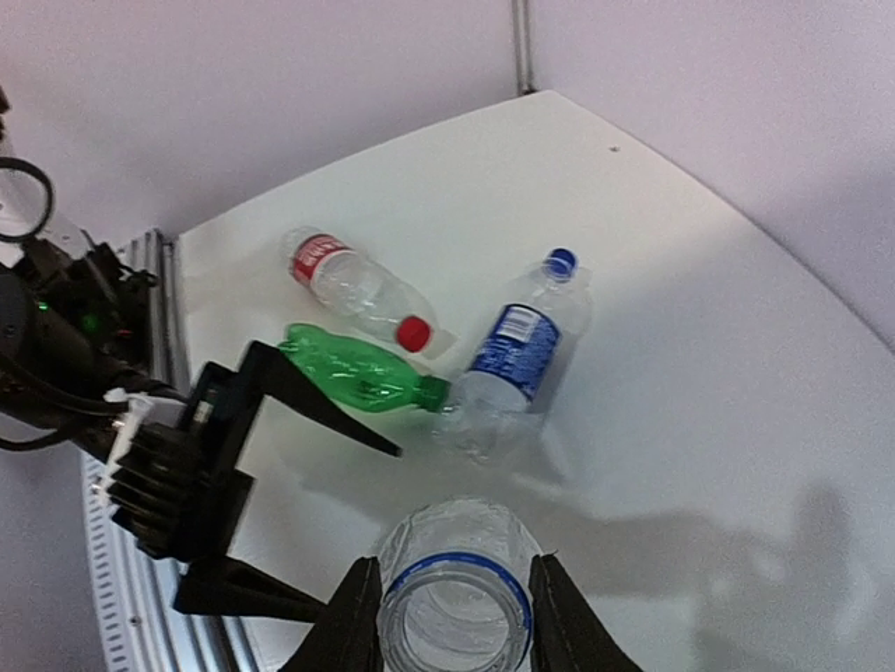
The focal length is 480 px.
**A person faces the camera. To push the red-label bottle located at (343,280) toward the blue-label bottle located at (518,352), which way should they slide it, their left or right? Format: JSON**
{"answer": "left"}

**Which way could the blue-label bottle located at (518,352) slide in the image and risk hitting the green bottle located at (357,370), right or left? Format: JSON**
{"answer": "left"}

